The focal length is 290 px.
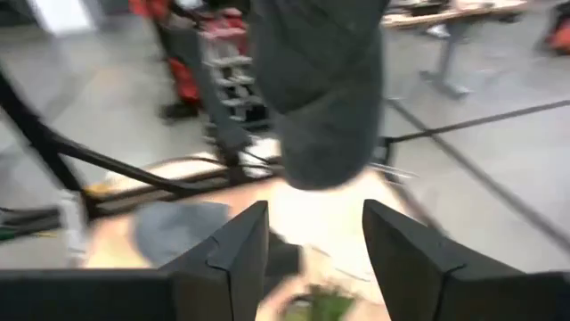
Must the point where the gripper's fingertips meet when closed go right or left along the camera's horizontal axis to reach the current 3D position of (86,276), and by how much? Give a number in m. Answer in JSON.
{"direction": "left", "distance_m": 0.035}

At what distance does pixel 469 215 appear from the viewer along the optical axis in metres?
1.669

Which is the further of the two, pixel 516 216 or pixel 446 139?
pixel 446 139

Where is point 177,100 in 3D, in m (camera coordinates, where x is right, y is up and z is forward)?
(-1.068, 0.615, 2.809)

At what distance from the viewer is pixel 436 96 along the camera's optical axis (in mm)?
2818

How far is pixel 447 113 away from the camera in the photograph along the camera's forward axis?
8.407ft

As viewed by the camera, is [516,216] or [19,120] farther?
[516,216]

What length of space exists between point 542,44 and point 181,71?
4296 mm

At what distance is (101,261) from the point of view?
2.009 ft

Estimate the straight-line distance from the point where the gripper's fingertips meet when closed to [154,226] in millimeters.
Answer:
596

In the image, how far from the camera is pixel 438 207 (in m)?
1.736

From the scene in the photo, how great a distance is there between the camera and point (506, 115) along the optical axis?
2450mm

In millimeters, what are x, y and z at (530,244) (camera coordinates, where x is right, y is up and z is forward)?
(1291, -433, 1491)

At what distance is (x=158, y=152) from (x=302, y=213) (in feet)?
6.471

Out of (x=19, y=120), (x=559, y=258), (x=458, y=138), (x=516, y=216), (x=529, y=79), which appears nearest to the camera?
(x=19, y=120)

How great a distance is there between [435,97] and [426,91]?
150 millimetres

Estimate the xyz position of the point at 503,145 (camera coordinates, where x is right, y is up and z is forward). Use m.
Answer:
(1.650, 0.128, 2.143)

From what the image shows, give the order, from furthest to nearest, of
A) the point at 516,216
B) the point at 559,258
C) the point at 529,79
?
the point at 529,79, the point at 516,216, the point at 559,258

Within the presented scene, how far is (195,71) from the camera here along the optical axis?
0.641 m

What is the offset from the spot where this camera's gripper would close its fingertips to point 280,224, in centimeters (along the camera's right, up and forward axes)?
(-2.2, -12.2, 54.5)

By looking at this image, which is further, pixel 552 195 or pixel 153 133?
pixel 153 133

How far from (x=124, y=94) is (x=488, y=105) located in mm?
3815

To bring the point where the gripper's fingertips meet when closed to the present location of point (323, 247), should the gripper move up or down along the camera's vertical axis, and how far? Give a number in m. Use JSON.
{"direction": "down", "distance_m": 0.158}

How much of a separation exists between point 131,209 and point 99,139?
2258 millimetres

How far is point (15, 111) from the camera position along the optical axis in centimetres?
51.4

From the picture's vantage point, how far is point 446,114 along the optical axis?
2.550 metres

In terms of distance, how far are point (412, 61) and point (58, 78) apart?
4.686 meters
